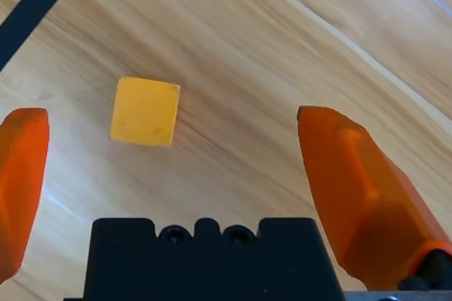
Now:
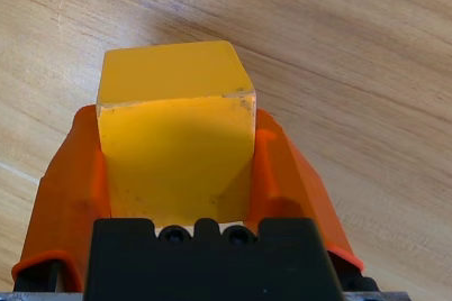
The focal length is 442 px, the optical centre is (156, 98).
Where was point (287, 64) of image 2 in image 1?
[223, 150]
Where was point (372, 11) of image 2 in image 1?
[271, 131]
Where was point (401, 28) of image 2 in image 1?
[285, 143]
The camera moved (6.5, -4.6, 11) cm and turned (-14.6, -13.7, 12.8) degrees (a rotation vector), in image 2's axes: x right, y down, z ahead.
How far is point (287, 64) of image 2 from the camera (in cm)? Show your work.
In image 1: (223, 150)
Lens distortion: small
Corrected for the turn = (223, 150) rotated by (14.6, 13.7, -12.8) degrees = (336, 7)
Disparity in y = 7 - 64 = -57 px
Pixels from centre = 7 - 98 = -91 px
Depth = (focal length * move down - pixels from centre * move ahead) / disparity = (442 * (-4.6) - (-91) * 11) / (-57) = (-2033.2 - (-1001)) / (-57) = -1032.2 / (-57) = 18.1 cm
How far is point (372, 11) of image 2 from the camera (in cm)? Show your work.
In image 1: (271, 131)
Lens distortion: small
Corrected for the turn = (271, 131) rotated by (14.6, 13.7, -12.8) degrees = (389, -27)
Disparity in y = -27 - 11 = -38 px
Pixels from centre = -27 - 98 = -125 px
Depth = (focal length * move down - pixels from centre * move ahead) / disparity = (442 * (-4.6) - (-125) * 11) / (-38) = (-2033.2 - (-1375)) / (-38) = -658.2 / (-38) = 17.3 cm
